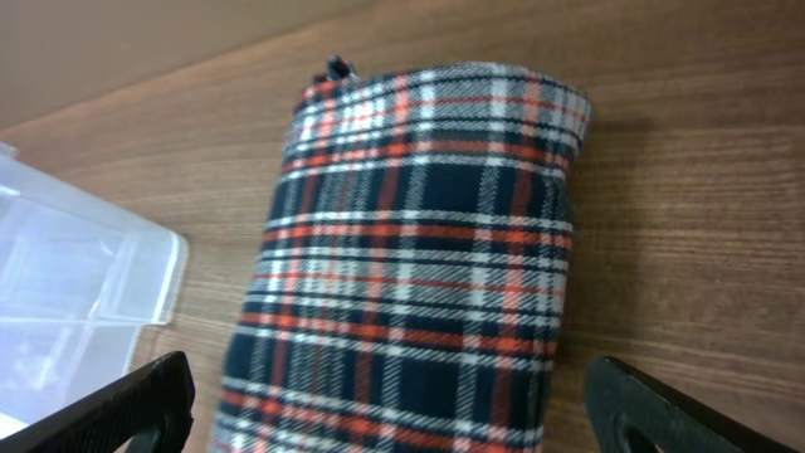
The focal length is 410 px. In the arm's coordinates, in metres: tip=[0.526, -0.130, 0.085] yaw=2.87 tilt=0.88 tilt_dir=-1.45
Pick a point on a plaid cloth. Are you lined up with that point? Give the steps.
Plaid cloth: at (393, 350)
Where the gripper would land if lowered straight down: (463, 377)
Error right in the picture ~ -0.025 m
Error up in the picture ~ 0.010 m
Picture right, in the arm's axes = (cos(yaw), sin(yaw)) = (cos(2.87), sin(2.87)) = (-0.963, 0.268)
Picture up, in the arm's axes = (-sin(yaw), cos(yaw)) = (-0.268, -0.963)
Move = error right * picture right + error up * picture up = -0.025 * (-0.963, 0.268) + 0.010 * (-0.268, -0.963) = (0.021, -0.016) m
Goal = tip + move = (0.526, -0.130) + (0.021, -0.016) = (0.547, -0.146) m
Distance to move = sqrt(0.021**2 + (-0.016)**2) = 0.026 m
Lined up (within 0.02 m)? 0.026 >= 0.02, so no
